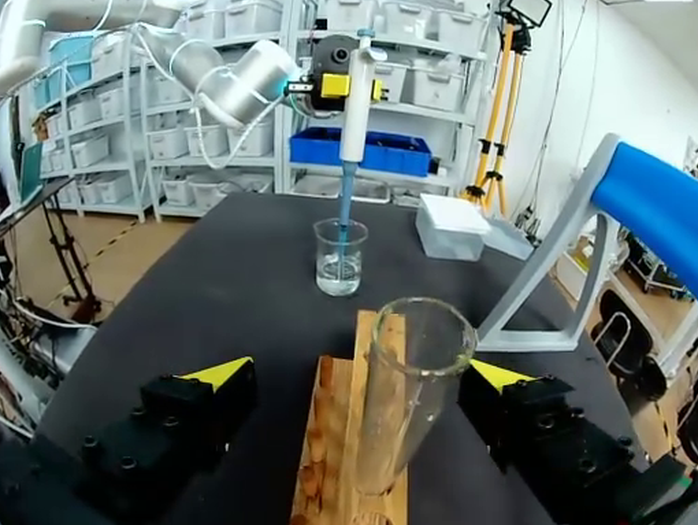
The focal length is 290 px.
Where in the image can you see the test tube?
(407, 394)

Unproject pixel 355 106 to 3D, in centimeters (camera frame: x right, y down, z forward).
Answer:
(0.5, -15.3, 25.5)

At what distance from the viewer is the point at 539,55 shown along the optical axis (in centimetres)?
147.2

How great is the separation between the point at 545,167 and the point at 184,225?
10.075ft

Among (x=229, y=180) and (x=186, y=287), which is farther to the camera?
(x=229, y=180)

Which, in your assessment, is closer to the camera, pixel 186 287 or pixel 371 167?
pixel 186 287

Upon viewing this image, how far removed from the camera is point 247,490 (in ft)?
0.54

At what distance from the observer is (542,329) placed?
335 mm

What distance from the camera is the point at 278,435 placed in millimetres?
213

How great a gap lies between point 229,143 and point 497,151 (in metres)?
1.79

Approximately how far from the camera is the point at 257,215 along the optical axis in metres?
0.56

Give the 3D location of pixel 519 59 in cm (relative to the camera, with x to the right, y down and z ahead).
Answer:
(106.6, -129.2, 125.3)

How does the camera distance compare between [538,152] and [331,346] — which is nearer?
[331,346]

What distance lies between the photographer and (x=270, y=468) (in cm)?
18.6

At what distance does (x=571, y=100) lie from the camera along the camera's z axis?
1.62 metres

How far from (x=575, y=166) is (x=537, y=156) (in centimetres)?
47.9

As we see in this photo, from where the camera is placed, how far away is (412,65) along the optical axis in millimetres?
1297

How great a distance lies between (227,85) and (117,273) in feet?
5.79
